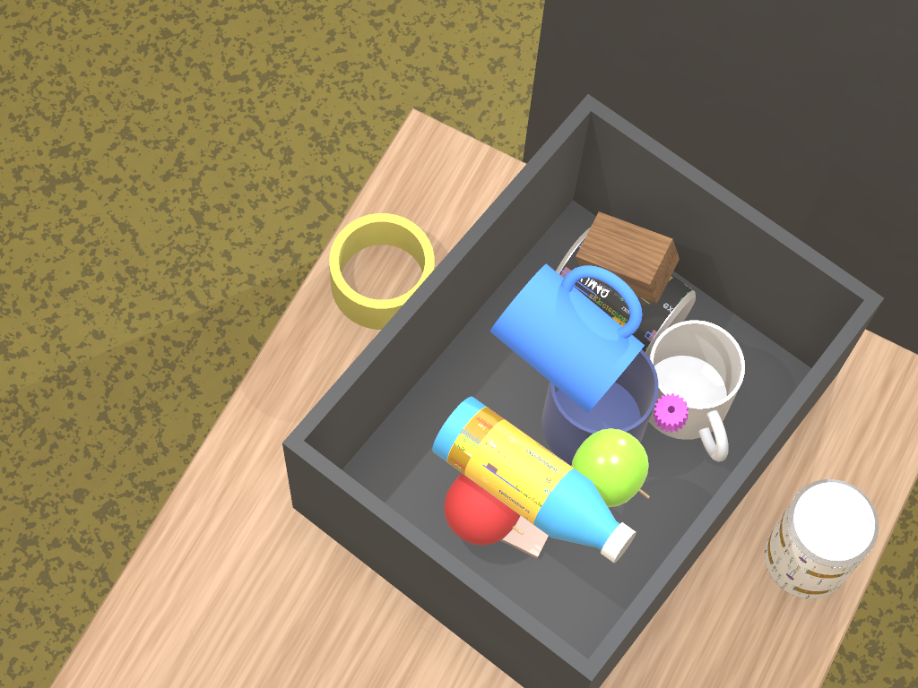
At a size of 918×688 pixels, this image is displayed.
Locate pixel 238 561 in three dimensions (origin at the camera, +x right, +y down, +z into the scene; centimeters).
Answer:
(-18.8, 18.5, 159.3)

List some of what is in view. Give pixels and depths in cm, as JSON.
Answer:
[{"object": "block", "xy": [630, 254], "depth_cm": 157.8}, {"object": "mug", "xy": [571, 332], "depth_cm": 149.8}]

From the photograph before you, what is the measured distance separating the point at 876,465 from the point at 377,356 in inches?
18.48

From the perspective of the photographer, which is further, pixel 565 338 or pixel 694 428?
pixel 694 428

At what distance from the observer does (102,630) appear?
156.7 cm

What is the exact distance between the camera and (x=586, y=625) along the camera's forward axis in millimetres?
1579

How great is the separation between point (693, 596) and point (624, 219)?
345mm

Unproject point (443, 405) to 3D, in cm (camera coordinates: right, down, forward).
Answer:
(-1.4, 5.4, 164.9)

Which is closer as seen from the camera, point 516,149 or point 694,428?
point 694,428

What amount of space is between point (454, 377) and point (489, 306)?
0.247ft

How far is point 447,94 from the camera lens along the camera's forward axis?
261.2 cm

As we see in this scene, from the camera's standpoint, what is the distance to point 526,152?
2.50 m

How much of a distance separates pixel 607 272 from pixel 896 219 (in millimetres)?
797

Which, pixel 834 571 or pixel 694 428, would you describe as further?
pixel 694 428

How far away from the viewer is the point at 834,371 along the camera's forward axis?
1579 millimetres

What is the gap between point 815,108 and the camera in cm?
207.1

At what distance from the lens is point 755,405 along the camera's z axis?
5.444ft

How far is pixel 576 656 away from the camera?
1.40 m
